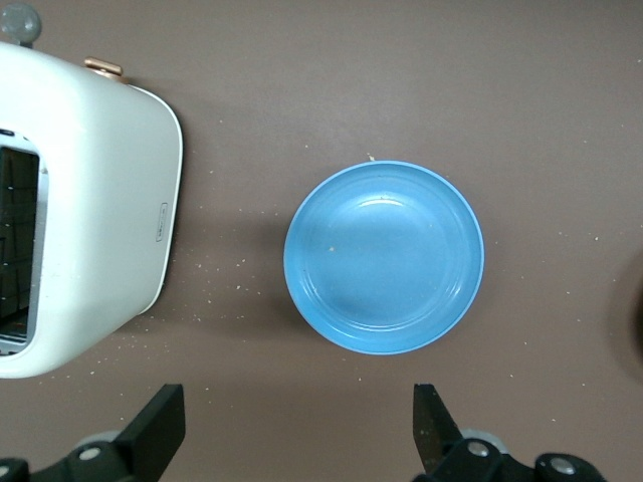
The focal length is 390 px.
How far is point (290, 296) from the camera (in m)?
0.421
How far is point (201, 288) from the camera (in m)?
0.420
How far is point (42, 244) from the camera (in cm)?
24.4
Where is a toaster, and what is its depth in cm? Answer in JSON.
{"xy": [92, 145], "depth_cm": 24.5}
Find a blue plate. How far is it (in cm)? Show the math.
Position in the image: (385, 250)
Endpoints: (284, 257), (483, 257)
Size in pixels = 483 - 284 = 199 px
True size: about 19.8 cm
Depth = focal length * true size / size in pixels = 390 * 19.8 / 199 = 38.8 cm
